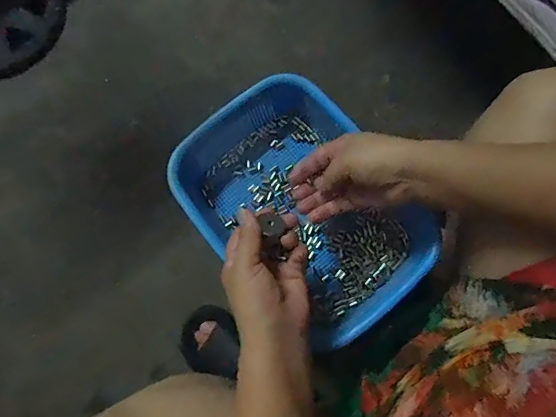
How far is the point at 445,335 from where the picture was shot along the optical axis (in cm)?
45.9

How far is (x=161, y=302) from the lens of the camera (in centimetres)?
92.5

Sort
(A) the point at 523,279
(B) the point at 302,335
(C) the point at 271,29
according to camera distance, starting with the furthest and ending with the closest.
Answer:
(C) the point at 271,29, (A) the point at 523,279, (B) the point at 302,335

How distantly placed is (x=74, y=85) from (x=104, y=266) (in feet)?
1.234

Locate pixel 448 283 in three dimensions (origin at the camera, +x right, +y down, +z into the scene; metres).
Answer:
(0.196, 0.086, 0.478)

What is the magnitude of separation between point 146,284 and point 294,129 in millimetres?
540

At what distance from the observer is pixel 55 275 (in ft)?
2.846

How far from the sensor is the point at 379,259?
1.693 feet

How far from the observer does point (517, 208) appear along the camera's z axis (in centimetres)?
40.9

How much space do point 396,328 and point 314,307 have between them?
0.100 m

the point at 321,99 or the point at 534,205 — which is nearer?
the point at 534,205

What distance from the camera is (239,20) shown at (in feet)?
2.966

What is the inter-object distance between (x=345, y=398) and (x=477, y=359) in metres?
0.143

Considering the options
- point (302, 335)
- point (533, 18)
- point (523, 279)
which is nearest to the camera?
point (302, 335)

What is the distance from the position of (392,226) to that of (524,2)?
0.297 m

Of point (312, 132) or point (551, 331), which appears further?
point (312, 132)

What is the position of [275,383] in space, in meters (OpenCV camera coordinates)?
(-0.001, 0.139, 0.341)

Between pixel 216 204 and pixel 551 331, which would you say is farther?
pixel 216 204

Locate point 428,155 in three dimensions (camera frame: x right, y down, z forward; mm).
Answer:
(135, -47, 375)

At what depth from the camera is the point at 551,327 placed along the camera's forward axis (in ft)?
1.252

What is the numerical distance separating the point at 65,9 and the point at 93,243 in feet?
1.564

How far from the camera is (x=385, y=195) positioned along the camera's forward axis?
0.404m

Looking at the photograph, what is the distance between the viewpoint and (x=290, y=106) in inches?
21.97
